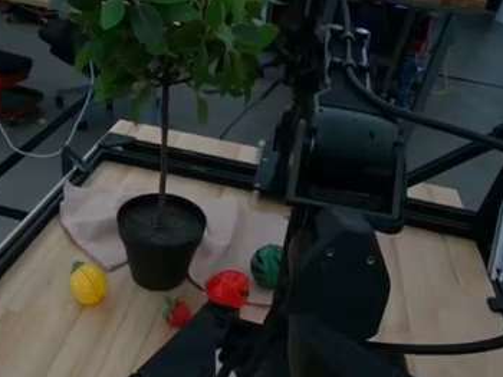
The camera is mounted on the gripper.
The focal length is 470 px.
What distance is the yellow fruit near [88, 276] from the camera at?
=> The camera is separated from the yellow fruit near [88, 276] by 61.0 cm.
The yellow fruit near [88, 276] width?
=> The width of the yellow fruit near [88, 276] is 4.8 cm.
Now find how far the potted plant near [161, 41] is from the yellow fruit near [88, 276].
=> The estimated distance from the potted plant near [161, 41] to the yellow fruit near [88, 276] is 32.4 cm.
